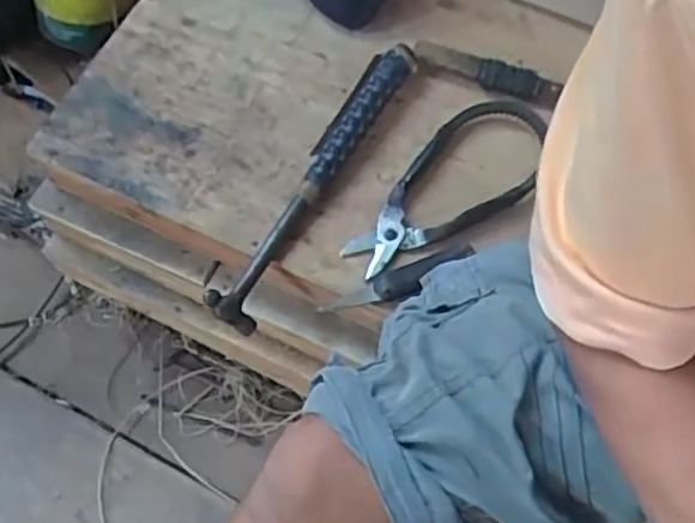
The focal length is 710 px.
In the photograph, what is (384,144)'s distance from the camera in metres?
0.66

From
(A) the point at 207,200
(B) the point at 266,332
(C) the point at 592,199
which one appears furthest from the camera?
(B) the point at 266,332

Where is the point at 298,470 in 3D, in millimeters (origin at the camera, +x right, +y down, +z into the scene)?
(-32, 139, 473)

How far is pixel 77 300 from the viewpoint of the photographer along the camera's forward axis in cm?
93.4

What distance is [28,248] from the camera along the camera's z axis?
0.96m

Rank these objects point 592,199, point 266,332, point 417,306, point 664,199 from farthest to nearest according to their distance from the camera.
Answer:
point 266,332
point 417,306
point 592,199
point 664,199

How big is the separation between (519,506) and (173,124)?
17.48 inches

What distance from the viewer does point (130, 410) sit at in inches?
34.38

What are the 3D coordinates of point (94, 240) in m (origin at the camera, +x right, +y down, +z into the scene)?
(-0.260, -0.021, 0.728)

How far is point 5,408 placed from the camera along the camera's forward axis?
864 mm

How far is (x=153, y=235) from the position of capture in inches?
26.75

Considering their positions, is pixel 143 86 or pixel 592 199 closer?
pixel 592 199

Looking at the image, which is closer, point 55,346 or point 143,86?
point 143,86

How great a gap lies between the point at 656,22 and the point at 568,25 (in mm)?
522

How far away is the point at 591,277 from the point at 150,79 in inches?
19.85

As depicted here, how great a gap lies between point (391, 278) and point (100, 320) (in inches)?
19.60

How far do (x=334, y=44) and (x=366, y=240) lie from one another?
0.694 feet

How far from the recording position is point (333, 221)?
2.038 ft

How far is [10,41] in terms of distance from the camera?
1.10 meters

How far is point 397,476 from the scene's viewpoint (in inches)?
17.81

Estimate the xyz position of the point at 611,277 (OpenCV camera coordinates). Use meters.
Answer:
(0.118, 0.007, 0.316)

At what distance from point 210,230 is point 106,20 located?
617 mm

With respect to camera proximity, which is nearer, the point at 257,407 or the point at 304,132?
the point at 304,132
